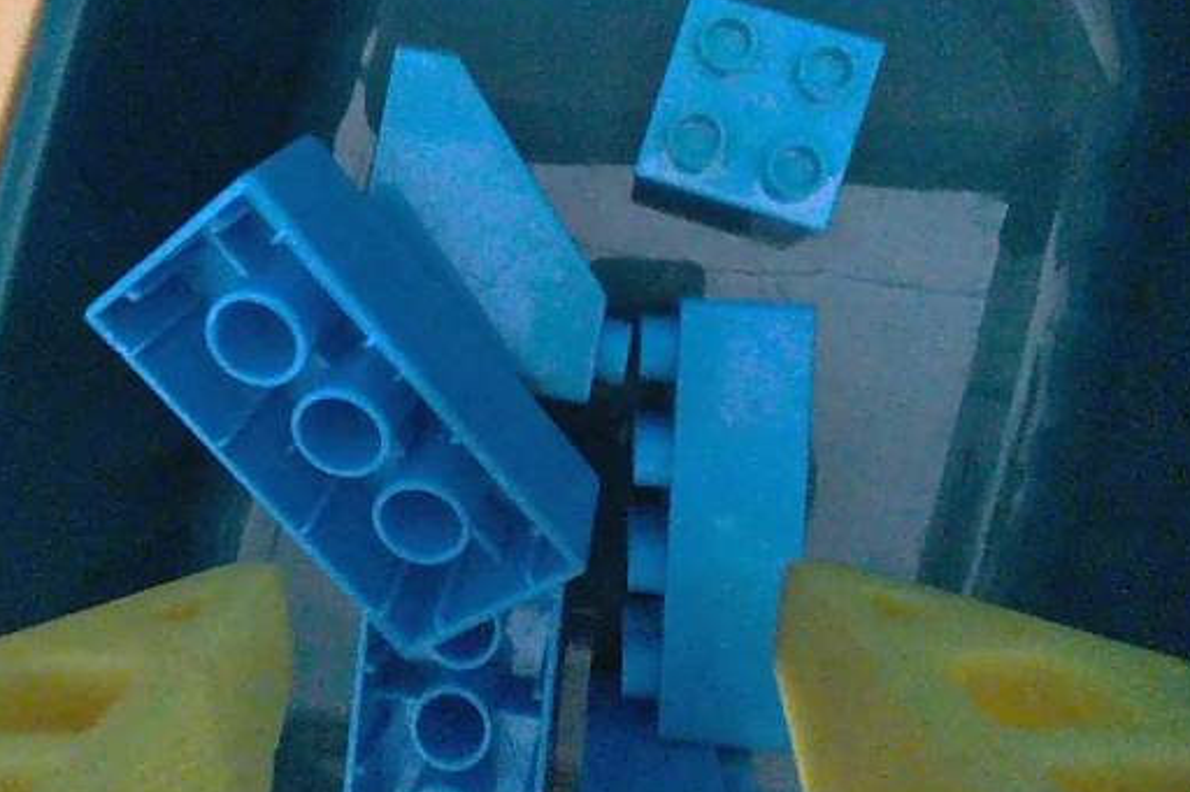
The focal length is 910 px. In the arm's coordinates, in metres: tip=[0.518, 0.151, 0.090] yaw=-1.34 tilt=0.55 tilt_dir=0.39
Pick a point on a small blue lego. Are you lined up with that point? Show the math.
Small blue lego: pixel (452, 723)
Going straight down, the gripper lands at: (550, 554)
Offset right in the image: about -0.019 m
Offset up in the image: about -0.033 m
Image right, in the arm's axes = (cos(yaw), sin(yaw)) = (cos(-1.34), sin(-1.34)) = (0.229, -0.973)
Image up, in the arm's axes = (-sin(yaw), cos(yaw)) = (0.973, 0.229)
Move = offset right * image right + offset up * image up = -0.019 * (0.229, -0.973) + (-0.033) * (0.973, 0.229) = (-0.036, 0.011) m
Target = tip + move = (0.518, 0.151) + (-0.036, 0.011) = (0.482, 0.162) m
Length of the move = sqrt((-0.036)^2 + 0.011^2) = 0.038 m
Lined up (within 0.02 m)? 0.038 >= 0.02, so no
